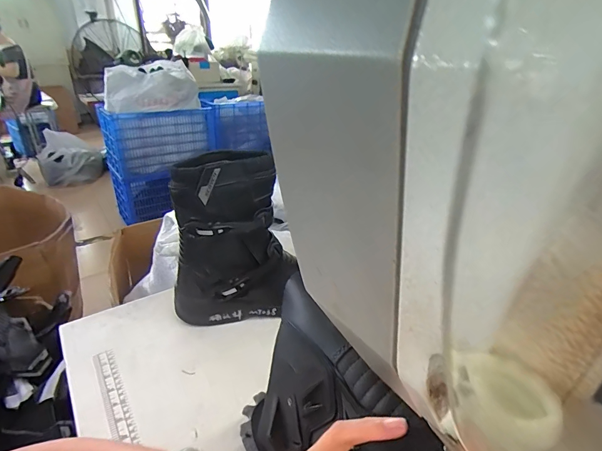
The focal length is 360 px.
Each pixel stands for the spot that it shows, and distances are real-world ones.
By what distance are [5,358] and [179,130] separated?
7.541 ft

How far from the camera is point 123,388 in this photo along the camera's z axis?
48.6cm

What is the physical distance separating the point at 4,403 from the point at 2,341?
0.392ft

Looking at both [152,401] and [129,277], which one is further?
[129,277]

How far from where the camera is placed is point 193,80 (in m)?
2.546

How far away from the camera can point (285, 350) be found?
1.034ft

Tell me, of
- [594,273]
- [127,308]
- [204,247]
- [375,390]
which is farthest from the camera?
[127,308]

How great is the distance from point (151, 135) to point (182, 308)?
92.07 inches

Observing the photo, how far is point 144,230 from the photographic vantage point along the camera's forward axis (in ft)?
4.344

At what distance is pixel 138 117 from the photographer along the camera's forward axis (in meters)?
2.458

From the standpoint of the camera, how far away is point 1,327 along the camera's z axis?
731mm

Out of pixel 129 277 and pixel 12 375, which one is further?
pixel 129 277

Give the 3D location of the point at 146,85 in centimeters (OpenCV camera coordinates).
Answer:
(-101.3, -91.6, 239.2)

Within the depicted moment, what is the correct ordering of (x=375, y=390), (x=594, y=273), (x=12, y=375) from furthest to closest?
(x=12, y=375) → (x=375, y=390) → (x=594, y=273)

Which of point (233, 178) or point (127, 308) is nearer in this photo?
point (233, 178)

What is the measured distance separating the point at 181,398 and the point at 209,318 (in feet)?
0.454

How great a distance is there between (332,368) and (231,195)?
311 mm

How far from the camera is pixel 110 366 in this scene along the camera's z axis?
52.2cm

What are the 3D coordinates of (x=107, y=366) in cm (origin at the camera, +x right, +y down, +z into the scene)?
(-27.8, 20.4, 52.2)

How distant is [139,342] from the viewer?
560 mm

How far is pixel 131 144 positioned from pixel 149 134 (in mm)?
139

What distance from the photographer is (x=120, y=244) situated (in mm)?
1335

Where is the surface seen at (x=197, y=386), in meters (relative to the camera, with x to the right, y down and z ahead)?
(-0.140, 0.218, 0.490)
